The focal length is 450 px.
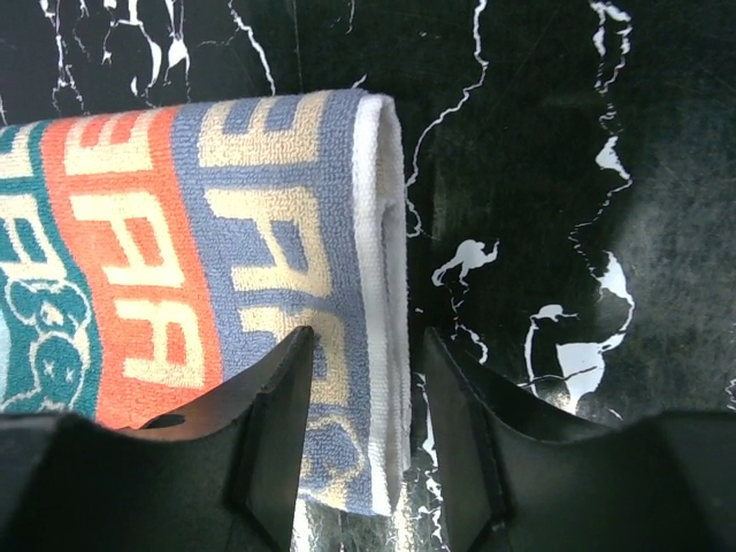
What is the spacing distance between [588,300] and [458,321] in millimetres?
40

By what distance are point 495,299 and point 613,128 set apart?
0.190 ft

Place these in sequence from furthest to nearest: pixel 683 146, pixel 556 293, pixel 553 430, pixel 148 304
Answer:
pixel 148 304, pixel 556 293, pixel 683 146, pixel 553 430

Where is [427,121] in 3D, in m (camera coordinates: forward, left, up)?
(0.135, -0.016, 0.048)

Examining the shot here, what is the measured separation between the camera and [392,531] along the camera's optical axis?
7.27 inches

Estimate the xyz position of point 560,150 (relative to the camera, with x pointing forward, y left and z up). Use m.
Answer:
(0.124, -0.052, 0.036)

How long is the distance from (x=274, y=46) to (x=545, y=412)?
0.134m

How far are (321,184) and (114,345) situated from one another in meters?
0.123

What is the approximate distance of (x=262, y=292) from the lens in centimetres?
14.8

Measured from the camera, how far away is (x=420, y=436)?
0.548 feet

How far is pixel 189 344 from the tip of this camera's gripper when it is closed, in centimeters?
7.0

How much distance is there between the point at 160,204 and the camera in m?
0.145

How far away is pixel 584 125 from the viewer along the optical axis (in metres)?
0.121

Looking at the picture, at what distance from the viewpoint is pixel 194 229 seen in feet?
0.478

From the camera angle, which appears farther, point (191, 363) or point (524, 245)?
point (191, 363)

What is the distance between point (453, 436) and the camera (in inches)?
3.66

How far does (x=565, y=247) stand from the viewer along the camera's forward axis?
13.1cm

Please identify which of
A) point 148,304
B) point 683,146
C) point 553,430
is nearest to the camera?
point 553,430

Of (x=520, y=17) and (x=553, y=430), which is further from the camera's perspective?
(x=520, y=17)

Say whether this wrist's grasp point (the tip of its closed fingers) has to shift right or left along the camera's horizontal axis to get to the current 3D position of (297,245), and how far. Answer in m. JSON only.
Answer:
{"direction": "left", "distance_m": 0.020}

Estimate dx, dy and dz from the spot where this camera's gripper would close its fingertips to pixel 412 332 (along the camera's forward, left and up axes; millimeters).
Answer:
(7, -15, 1)

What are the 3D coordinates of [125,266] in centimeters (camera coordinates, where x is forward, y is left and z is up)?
(16.4, 9.1, 0.5)

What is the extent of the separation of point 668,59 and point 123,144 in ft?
0.517

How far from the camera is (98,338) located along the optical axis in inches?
7.34

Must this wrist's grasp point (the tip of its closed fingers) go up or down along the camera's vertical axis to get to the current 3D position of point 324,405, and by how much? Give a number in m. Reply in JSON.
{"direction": "down", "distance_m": 0.022}

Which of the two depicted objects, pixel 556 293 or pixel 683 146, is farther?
pixel 556 293

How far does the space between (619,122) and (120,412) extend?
0.205 metres
